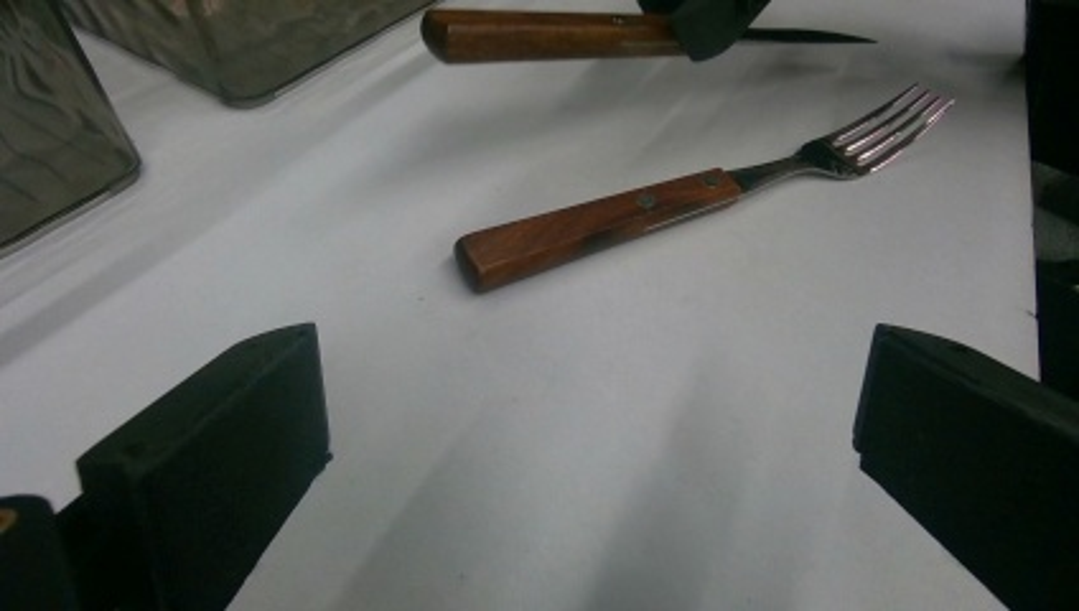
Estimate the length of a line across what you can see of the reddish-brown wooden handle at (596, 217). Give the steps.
Physical size ≈ 1.4 cm
Endpoints: (591, 202), (605, 245)
Size in the image = √((605 − 591)² + (245 − 202)²) = 45 px
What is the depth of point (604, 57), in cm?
17.2
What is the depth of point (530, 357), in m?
0.146
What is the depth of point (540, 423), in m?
0.135
